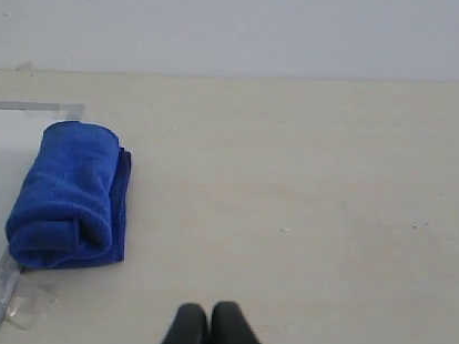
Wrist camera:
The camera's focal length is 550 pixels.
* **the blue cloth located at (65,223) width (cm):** 7.9
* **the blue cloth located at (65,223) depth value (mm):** 366
